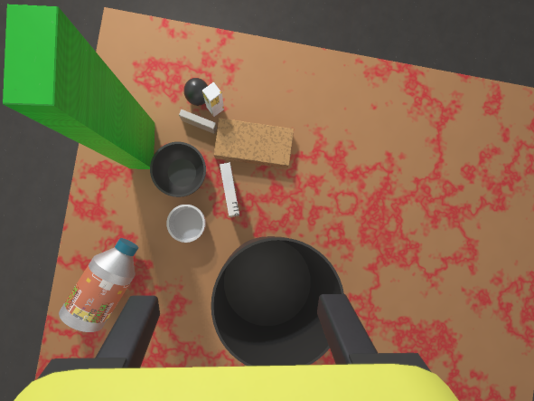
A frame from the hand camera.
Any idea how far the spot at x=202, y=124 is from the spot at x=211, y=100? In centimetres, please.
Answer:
4.2
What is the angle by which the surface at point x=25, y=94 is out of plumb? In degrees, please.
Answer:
90
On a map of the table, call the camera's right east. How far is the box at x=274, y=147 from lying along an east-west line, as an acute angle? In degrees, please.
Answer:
7
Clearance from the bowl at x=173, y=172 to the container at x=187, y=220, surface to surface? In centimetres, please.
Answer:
1.2
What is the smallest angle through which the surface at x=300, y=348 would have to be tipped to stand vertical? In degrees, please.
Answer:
2
